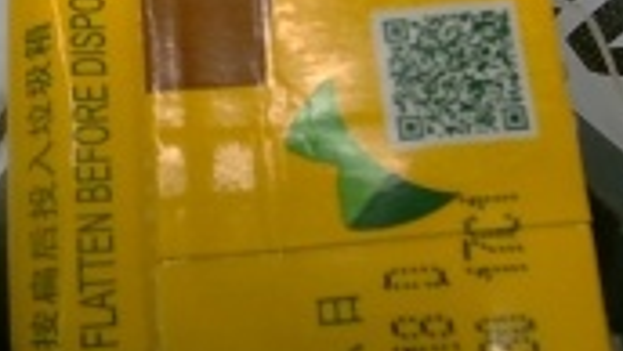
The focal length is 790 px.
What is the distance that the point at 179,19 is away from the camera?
3.16 inches

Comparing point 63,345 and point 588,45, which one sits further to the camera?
point 588,45

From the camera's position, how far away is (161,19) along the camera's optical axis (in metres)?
0.08

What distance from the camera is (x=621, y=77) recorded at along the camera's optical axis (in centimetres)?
15.2

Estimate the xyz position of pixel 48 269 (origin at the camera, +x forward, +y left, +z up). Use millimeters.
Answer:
(67, 23, -8)

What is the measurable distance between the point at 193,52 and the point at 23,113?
0.02 meters

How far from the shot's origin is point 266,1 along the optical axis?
2.69 inches

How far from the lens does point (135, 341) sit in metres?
0.07

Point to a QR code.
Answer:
[458, 74]

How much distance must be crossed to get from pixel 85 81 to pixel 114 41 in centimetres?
1.0

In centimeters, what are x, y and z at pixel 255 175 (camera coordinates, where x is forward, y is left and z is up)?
(6.7, 0.5, 0.0)

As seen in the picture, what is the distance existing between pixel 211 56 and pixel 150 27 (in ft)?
0.04

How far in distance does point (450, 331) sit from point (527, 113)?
0.75 inches

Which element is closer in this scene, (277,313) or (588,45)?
(277,313)

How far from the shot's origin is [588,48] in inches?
6.03

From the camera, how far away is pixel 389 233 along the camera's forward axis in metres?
0.07

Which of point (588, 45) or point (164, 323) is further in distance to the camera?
point (588, 45)

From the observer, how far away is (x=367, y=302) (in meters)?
0.07
